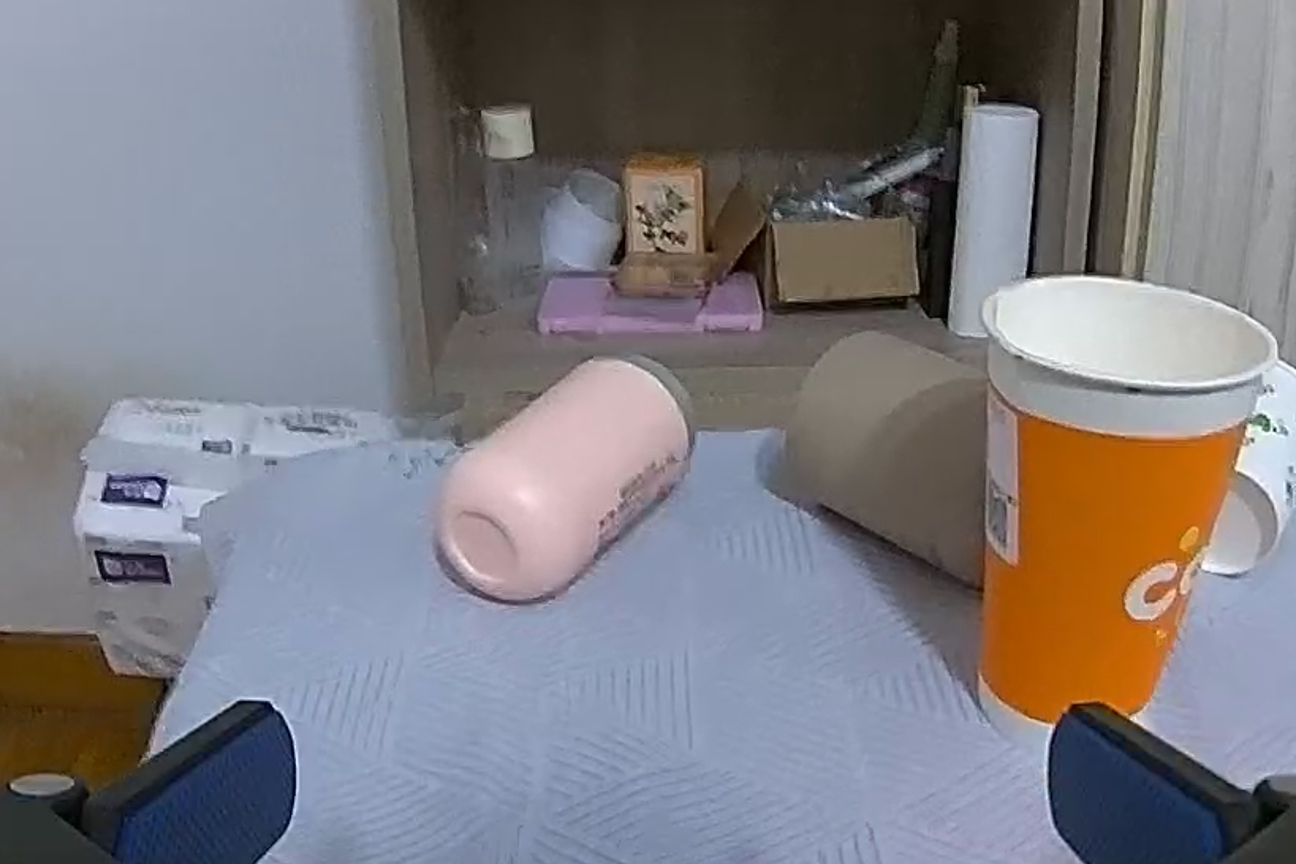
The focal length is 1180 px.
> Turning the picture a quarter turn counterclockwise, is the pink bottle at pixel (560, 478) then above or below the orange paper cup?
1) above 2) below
2)
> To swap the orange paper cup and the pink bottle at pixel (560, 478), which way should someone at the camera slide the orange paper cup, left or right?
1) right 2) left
2)
